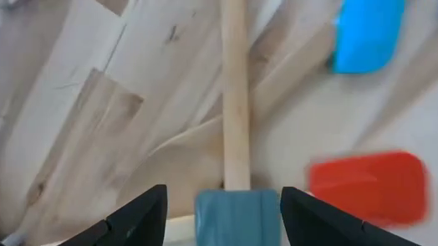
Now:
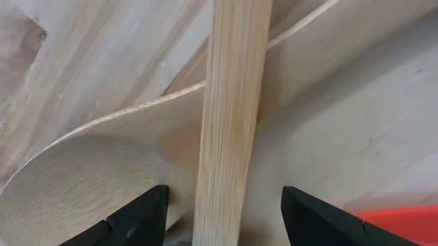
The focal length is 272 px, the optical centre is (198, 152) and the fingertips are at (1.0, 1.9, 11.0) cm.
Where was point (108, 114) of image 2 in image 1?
[176, 135]
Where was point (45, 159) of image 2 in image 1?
[144, 162]
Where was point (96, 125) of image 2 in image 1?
[171, 142]
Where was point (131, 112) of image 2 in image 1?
[189, 131]
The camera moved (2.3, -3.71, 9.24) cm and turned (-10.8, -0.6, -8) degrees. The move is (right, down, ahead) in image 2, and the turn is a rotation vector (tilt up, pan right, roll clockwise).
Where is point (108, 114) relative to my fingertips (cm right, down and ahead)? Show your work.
Same point in image 1: (176, 135)
Lens distortion: small
Corrected for the turn = (176, 135) rotated by (10.8, 0.6, 8) degrees = (185, 80)
Parallax in x = 185 - 108 = 77 px
Pixels from centre = 185 - 198 = -13 px
Depth = (focal length * move right - pixels from centre * move ahead) / parallax = (272 * 2.3 - (-13) * 9.24) / 77 = (625.6 - (-120.12)) / 77 = 745.72 / 77 = 9.7 cm
Right of the camera = (x - centre x) * depth / focal length = (108 - 198) * 9.7 / 272 = -3.2 cm
Down from the camera = (y - centre y) * depth / focal length = (114 - 152) * 9.7 / 272 = -1.4 cm
From the fingertips = (right, down, depth) - fingertips = (-3.2, -1.4, 9.7) - (1.0, 1.9, 11.0) = (-4.2, -3.3, -1.3) cm
Would closing now pinch that exact spot? no
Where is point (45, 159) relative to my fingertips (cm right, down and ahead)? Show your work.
Same point in image 1: (144, 162)
Lens distortion: small
Corrected for the turn = (144, 162) rotated by (10.8, 0.6, 8) degrees = (149, 103)
Parallax in x = 149 - 45 = 104 px
Pixels from centre = 149 - 198 = -49 px
Depth = (focal length * move right - pixels from centre * move ahead) / parallax = (272 * 2.3 - (-49) * 9.24) / 104 = (625.6 - (-452.76)) / 104 = 1078.36 / 104 = 10.4 cm
Right of the camera = (x - centre x) * depth / focal length = (45 - 198) * 10.4 / 272 = -5.9 cm
Down from the camera = (y - centre y) * depth / focal length = (159 - 152) * 10.4 / 272 = 0.3 cm
From the fingertips = (right, down, depth) - fingertips = (-5.9, 0.3, 10.4) - (1.0, 1.9, 11.0) = (-6.9, -1.6, -0.6) cm
Would closing now pinch that exact spot? no
